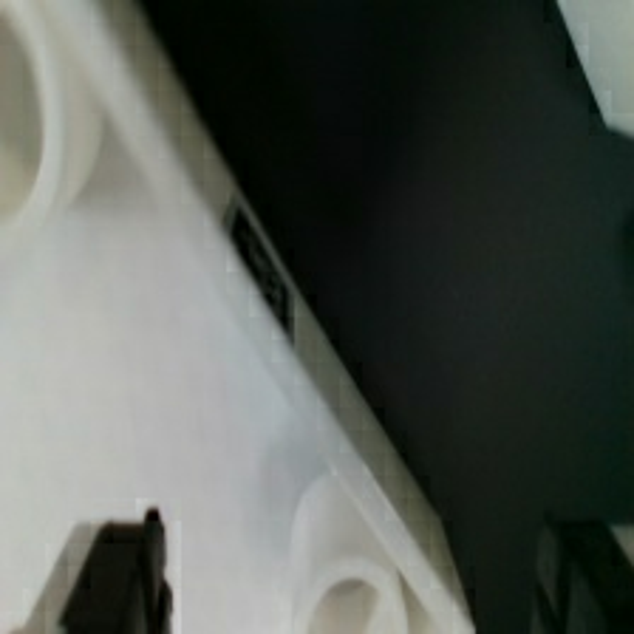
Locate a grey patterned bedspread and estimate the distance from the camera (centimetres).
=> I don't see a grey patterned bedspread.
